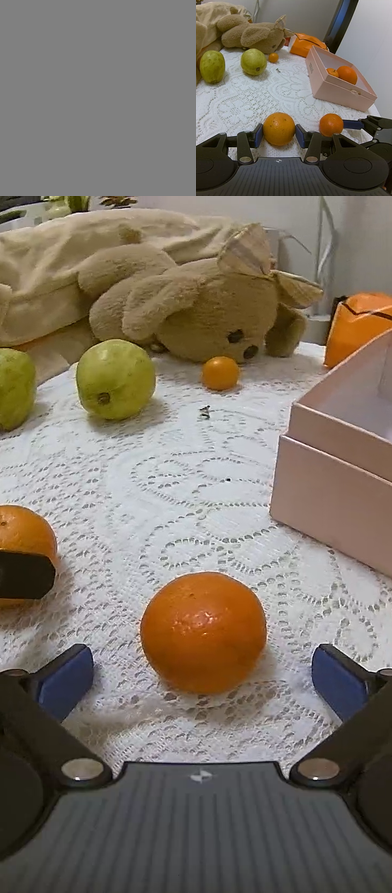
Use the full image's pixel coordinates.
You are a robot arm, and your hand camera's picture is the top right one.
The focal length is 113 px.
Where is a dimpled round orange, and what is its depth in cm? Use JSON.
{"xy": [279, 128], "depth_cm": 12.8}
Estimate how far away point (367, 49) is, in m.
0.55
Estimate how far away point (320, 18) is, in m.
1.43
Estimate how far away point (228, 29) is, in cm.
27.4
